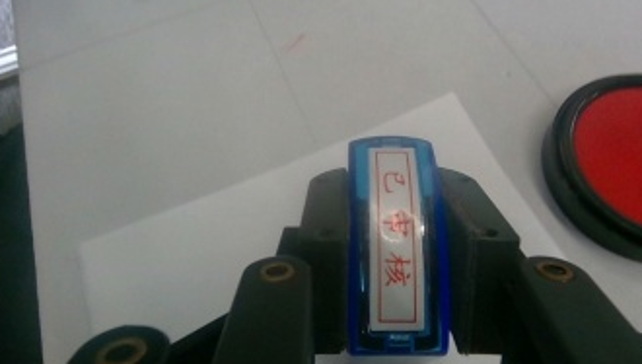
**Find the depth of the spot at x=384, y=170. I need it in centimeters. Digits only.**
9.2

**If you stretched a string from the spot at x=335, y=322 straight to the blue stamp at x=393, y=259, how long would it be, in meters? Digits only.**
0.017

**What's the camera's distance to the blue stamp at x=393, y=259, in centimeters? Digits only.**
8.4

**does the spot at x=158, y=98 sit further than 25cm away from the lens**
No.

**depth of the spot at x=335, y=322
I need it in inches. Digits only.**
3.1

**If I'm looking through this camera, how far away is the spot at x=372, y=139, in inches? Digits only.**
3.9

